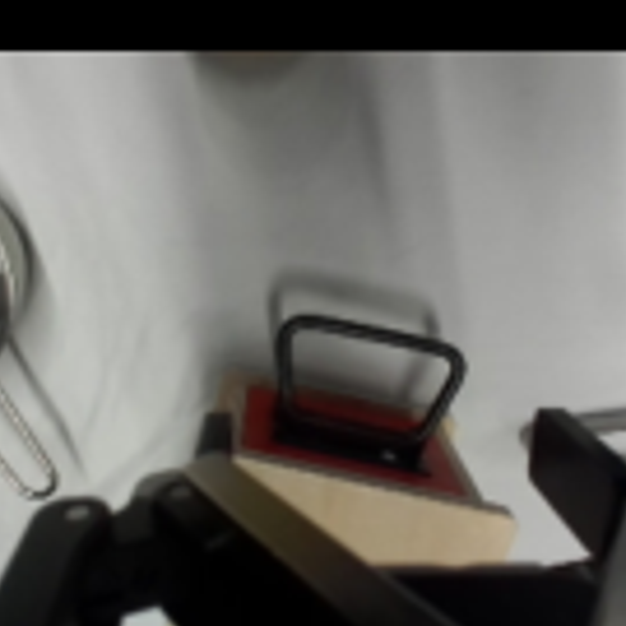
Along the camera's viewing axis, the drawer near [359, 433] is 310 millimetres out.
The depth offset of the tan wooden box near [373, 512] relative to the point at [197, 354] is -87 millimetres.
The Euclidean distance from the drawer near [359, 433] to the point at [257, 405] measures 61 millimetres.
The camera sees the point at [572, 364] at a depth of 370 millimetres.
